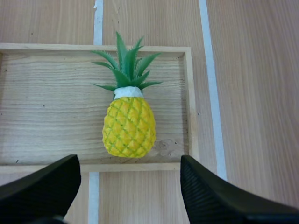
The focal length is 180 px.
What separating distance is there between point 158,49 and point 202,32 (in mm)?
88

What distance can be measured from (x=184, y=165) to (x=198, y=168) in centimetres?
1.8

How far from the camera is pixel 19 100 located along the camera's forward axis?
229mm

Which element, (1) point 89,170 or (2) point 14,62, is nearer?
(1) point 89,170

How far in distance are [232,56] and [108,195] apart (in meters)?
0.259

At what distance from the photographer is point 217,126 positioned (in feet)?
0.812

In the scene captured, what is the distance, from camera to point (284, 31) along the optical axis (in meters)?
0.284

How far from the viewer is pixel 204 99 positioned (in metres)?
0.254

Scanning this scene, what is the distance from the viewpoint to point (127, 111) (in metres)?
0.178

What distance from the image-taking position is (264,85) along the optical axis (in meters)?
0.264

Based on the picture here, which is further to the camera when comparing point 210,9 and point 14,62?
point 210,9

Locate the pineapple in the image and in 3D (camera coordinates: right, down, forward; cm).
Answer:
(129, 128), at (-2.0, 1.4, 17.4)

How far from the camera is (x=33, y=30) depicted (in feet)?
0.849

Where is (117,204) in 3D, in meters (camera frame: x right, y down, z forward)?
(-0.040, 0.112, 0.220)

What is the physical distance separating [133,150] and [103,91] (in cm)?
10.1

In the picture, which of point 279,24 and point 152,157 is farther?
point 279,24

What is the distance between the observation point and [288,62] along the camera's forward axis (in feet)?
0.900

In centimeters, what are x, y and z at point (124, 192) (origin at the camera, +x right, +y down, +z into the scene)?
(-3.3, 9.8, 22.3)
